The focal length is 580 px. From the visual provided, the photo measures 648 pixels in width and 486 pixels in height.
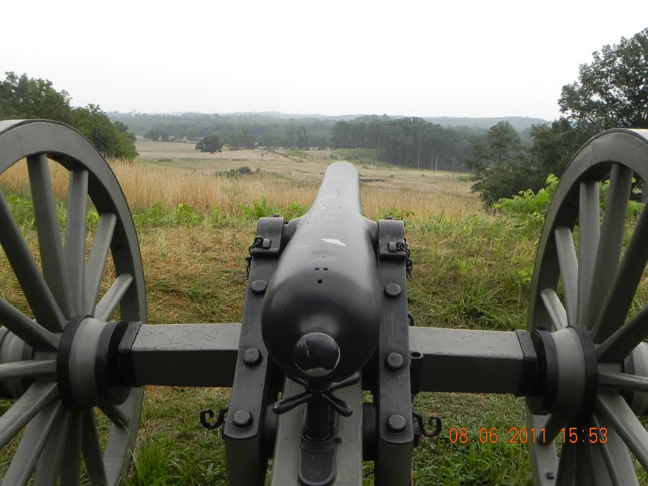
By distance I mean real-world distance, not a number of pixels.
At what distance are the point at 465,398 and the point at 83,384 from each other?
2.19 metres

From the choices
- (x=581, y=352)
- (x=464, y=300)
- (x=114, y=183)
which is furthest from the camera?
(x=464, y=300)

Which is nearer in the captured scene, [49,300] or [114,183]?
[49,300]

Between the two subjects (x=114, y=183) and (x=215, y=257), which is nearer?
(x=114, y=183)

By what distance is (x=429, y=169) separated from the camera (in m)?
53.3

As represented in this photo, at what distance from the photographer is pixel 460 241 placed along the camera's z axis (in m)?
5.25

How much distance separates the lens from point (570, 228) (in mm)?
2525

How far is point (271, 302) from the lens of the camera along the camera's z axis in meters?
1.32

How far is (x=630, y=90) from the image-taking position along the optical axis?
2498 centimetres

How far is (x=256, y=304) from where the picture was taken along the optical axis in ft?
6.24

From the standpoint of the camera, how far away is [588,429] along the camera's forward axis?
200 cm

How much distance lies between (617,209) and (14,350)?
2146 mm

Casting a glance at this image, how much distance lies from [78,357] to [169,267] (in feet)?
8.80

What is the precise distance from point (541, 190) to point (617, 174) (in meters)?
4.24

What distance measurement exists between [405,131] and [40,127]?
2071 inches

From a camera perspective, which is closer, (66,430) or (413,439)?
(413,439)

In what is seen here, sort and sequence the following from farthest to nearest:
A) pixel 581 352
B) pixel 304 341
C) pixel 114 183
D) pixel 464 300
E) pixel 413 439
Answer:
pixel 464 300, pixel 114 183, pixel 581 352, pixel 413 439, pixel 304 341

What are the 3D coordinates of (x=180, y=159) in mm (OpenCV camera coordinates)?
(-9037, -5247, 36594)

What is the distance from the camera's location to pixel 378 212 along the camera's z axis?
304 inches

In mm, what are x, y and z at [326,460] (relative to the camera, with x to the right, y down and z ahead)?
(6, 563, 1503)

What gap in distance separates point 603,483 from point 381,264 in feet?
3.30

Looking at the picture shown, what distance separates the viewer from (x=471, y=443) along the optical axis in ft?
9.46

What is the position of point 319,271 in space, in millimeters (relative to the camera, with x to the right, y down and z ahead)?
(-11, 64, 1326)
